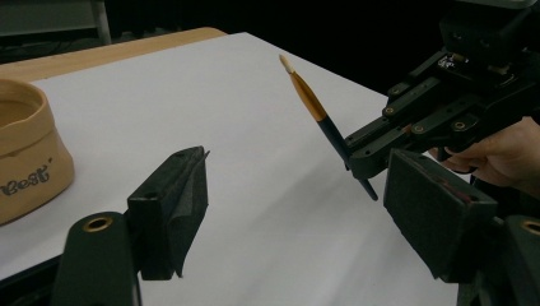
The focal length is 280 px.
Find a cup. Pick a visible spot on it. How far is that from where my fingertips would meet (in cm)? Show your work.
Where the fingertips would meet: pixel (293, 171), depth ≈ 11.4 cm
Cup: pixel (29, 153), depth ≈ 18.8 cm
Forward = object depth - fingertip depth = 18.8 - 11.4 = 7.4 cm
Right of the fingertips ≈ -17.5 cm
Down from the fingertips ≈ -0.7 cm
Total distance = sqrt(forward^2 + right^2 + down^2) = sqrt(7.4^2 + (-17.5)^2 + (-0.7)^2) = 19.0 cm
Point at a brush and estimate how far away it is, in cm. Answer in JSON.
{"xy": [319, 115], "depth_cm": 14.9}
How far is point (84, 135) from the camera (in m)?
0.284
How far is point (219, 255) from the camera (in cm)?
21.6
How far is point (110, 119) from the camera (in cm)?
31.1
